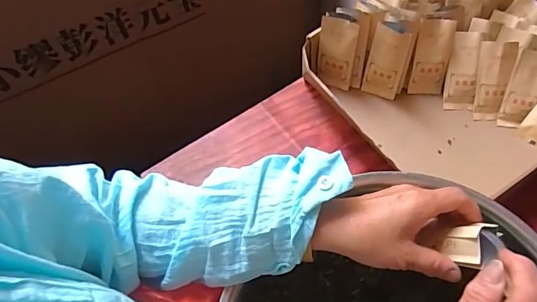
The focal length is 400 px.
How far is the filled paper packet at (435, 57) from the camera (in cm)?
57.5
